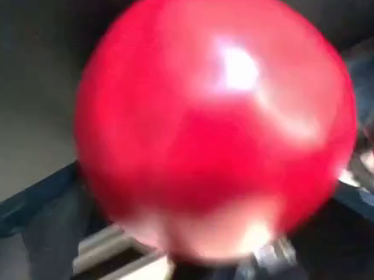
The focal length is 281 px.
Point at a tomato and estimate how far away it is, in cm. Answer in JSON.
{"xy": [215, 117], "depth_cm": 6.4}
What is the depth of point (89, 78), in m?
0.07
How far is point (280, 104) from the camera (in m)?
0.06
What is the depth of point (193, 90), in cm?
6.4
